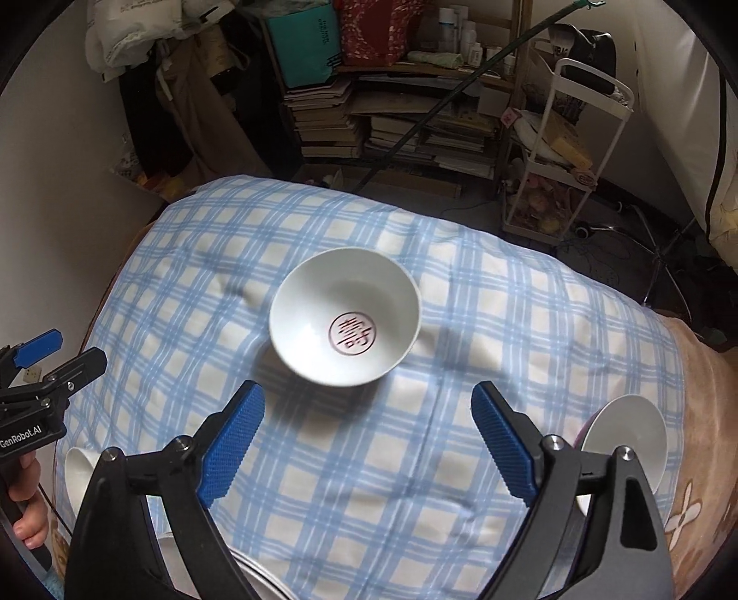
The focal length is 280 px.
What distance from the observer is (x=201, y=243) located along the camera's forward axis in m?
0.322

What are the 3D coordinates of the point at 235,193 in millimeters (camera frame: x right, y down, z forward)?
(-200, -170, 372)

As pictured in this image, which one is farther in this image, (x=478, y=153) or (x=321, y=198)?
(x=478, y=153)

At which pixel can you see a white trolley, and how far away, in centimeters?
[567, 152], 45.3 centimeters

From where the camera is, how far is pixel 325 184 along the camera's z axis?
0.862m

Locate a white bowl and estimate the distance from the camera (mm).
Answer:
(346, 313), 257 mm

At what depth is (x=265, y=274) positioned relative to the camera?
28.4 cm

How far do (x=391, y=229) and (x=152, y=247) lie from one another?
37.7 centimetres

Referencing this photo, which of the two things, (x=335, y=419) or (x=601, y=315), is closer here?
(x=335, y=419)

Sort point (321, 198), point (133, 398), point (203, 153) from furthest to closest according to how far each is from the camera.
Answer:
point (203, 153), point (321, 198), point (133, 398)

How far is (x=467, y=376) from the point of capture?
22.0 cm

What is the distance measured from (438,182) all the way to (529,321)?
73.4 cm

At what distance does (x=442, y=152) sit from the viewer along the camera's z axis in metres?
0.780

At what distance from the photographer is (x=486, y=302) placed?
0.811ft

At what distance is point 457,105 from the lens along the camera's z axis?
2.190ft

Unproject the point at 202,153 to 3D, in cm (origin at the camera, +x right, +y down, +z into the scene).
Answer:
(-57.4, -52.9, 75.8)

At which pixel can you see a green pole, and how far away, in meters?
[438,105], 0.570 meters

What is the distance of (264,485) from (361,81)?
3.109 ft

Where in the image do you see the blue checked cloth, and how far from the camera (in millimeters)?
(369, 484), 192 millimeters

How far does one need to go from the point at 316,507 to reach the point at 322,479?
1.06 inches

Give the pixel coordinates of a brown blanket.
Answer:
(692, 393)

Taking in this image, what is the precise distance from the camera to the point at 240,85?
2.132ft
